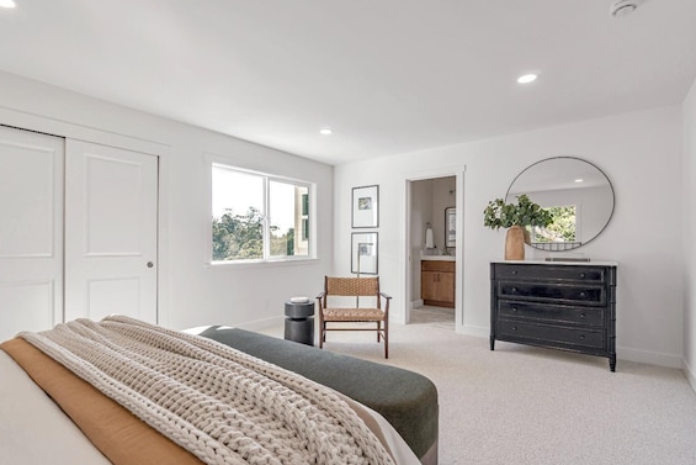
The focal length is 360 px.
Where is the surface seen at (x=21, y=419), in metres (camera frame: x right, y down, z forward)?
(-0.82, 0.47, 0.87)

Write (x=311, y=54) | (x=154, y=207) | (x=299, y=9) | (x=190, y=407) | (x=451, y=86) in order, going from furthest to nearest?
(x=154, y=207) > (x=451, y=86) > (x=311, y=54) > (x=299, y=9) > (x=190, y=407)

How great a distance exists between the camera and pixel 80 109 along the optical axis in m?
2.94

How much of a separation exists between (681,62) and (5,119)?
4.79 metres

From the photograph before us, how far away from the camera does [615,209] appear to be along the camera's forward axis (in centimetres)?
352

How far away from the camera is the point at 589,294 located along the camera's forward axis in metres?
3.19

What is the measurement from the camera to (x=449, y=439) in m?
1.98

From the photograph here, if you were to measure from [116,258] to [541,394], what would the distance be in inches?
143

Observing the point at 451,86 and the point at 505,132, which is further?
the point at 505,132

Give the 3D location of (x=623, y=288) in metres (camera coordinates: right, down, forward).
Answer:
(2.61, 0.53, 3.45)

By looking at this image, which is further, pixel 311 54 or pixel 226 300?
pixel 226 300

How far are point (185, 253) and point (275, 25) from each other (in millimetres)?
2479

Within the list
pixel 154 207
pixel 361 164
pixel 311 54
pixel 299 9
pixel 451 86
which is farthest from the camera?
pixel 361 164

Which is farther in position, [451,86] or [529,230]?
[529,230]

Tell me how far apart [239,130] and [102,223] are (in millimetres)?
1630

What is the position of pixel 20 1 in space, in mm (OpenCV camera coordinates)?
(-1691, -1187, 1824)

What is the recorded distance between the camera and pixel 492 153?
13.9 feet

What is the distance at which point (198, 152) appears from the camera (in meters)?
3.81

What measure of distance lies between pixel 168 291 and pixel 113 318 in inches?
69.8

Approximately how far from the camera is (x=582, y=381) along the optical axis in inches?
112

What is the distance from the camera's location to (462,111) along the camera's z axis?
3.40 meters

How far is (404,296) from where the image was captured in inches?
194

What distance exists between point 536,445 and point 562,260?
214 centimetres
